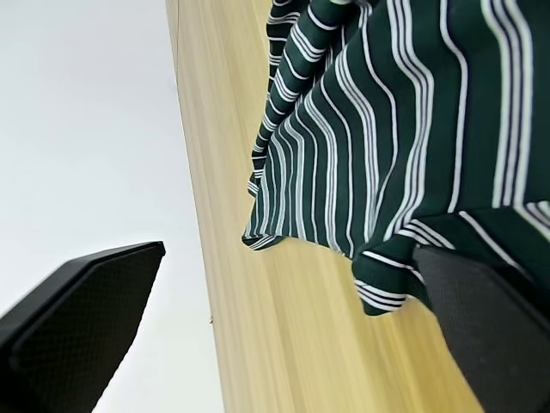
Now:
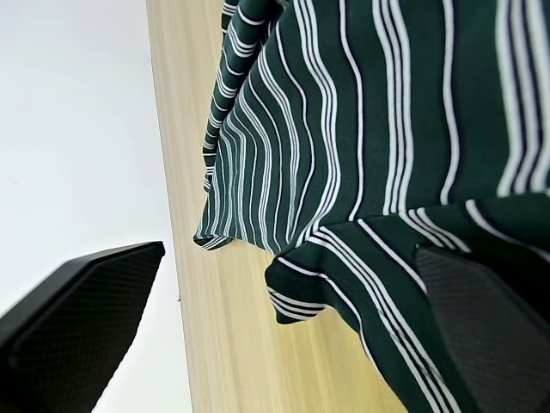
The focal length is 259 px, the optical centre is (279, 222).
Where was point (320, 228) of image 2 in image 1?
moved
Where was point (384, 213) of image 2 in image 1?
moved
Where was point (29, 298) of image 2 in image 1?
on the gripper
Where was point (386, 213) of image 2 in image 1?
moved
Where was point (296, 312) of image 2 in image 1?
moved
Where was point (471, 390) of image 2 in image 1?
on the gripper
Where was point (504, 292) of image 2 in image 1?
on the gripper
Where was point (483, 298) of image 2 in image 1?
on the gripper
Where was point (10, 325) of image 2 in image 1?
on the gripper
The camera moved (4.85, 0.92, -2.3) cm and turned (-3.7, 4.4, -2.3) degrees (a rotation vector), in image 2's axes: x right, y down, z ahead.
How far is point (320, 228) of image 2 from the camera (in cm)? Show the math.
In image 1: it moved, so can't triangulate
Depth by eye: about 11.3 cm
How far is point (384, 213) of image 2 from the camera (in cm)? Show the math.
In image 1: it moved, so can't triangulate
Depth by eye: about 9.1 cm
